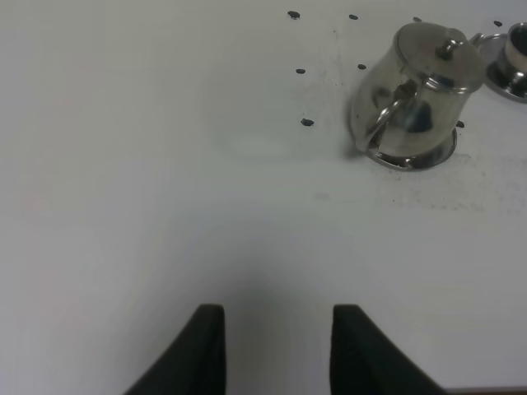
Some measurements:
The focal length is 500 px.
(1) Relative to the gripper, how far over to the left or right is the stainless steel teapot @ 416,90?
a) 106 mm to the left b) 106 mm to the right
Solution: b
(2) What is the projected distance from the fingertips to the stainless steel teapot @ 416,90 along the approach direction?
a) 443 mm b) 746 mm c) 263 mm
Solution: c
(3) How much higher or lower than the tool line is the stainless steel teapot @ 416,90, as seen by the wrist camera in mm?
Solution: 7 mm up
